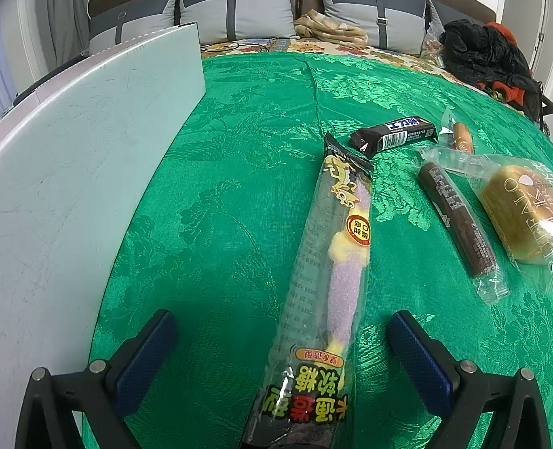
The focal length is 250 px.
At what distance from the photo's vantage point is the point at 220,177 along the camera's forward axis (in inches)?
6.75

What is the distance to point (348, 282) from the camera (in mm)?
105

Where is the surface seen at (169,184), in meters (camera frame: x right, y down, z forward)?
(-0.078, -0.030, 0.169)

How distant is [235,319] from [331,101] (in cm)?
25.0

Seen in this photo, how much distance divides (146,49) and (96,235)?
13.7 centimetres

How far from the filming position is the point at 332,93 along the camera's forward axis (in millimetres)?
271

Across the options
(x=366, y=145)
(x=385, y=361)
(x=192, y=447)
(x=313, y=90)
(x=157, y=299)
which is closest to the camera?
(x=192, y=447)

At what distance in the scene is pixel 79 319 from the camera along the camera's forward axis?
0.09m

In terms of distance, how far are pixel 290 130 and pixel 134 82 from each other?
137 millimetres

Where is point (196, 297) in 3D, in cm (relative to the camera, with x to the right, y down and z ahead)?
(-4.0, 3.6, 11.6)

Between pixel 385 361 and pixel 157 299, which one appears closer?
pixel 385 361

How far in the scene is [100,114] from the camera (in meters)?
0.10

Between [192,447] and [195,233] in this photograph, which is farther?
[195,233]

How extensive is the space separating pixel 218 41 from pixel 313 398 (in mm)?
1251

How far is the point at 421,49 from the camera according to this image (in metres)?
0.88

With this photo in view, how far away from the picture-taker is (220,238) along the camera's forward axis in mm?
139

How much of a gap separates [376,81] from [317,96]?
0.14 metres

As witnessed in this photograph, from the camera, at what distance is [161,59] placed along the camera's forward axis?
15.8 cm

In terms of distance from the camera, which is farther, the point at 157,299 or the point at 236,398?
the point at 157,299

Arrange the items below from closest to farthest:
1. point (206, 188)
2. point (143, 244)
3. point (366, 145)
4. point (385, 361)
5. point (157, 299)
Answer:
point (385, 361), point (157, 299), point (143, 244), point (206, 188), point (366, 145)

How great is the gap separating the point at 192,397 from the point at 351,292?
0.09m

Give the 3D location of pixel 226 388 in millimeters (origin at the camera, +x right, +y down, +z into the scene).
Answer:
(-22, 70, 89)

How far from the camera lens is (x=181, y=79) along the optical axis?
0.670 ft
